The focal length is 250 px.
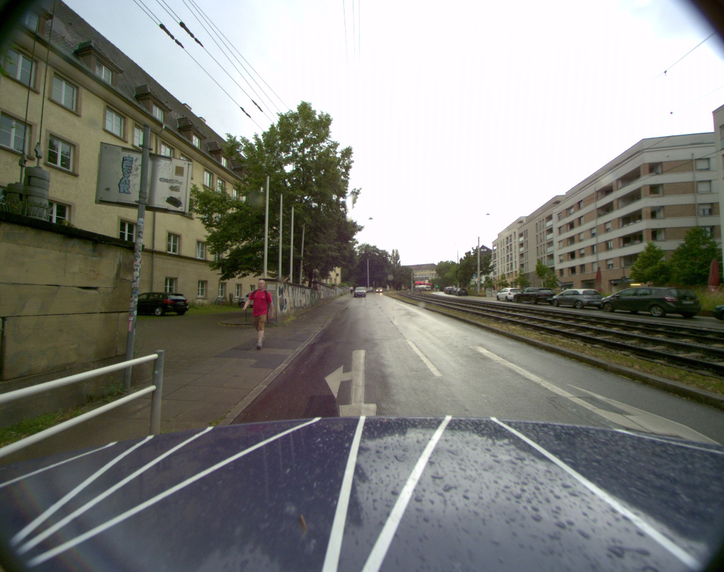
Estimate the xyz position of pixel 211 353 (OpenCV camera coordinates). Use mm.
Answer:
(-3873, 1631, 6461)

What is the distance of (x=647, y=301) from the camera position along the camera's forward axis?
13798 mm

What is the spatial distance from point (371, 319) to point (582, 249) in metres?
51.6

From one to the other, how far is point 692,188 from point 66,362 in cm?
5542

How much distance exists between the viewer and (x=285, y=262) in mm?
17126

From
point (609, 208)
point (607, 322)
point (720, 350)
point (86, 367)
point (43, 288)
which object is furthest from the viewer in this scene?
point (609, 208)

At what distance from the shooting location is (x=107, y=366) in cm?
347

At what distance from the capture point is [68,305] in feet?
9.88

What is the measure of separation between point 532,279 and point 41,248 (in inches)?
3056

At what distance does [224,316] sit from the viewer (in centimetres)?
1699

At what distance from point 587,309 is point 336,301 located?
67.0 ft

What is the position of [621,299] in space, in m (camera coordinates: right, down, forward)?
(15.50, 0.67, 15.24)

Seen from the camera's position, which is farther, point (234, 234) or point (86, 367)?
point (234, 234)

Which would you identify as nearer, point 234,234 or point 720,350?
point 720,350

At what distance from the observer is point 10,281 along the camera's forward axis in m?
2.53

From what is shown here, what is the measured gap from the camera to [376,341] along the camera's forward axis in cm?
786

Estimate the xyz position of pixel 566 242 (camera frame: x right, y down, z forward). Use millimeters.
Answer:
(40044, -9072, 50167)

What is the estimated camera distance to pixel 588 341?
782 centimetres

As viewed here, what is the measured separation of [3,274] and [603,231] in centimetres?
5695

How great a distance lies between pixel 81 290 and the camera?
3155 millimetres

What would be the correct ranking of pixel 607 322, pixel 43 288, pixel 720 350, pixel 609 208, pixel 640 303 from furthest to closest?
pixel 609 208, pixel 640 303, pixel 607 322, pixel 720 350, pixel 43 288

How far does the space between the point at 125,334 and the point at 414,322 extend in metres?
9.81

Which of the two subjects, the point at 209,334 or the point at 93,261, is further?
the point at 209,334
